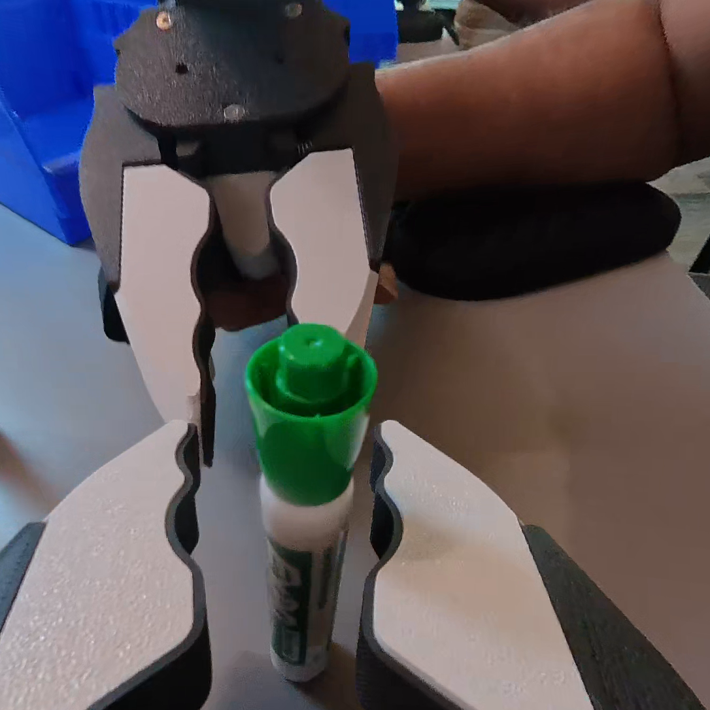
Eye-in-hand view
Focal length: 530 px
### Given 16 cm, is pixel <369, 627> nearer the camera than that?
Yes.

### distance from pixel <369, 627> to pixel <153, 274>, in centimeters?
12.1

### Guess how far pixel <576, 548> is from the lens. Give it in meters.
0.188

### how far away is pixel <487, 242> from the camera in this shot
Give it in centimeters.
31.5

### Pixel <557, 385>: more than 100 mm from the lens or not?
Yes.

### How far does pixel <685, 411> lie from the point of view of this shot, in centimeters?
24.8

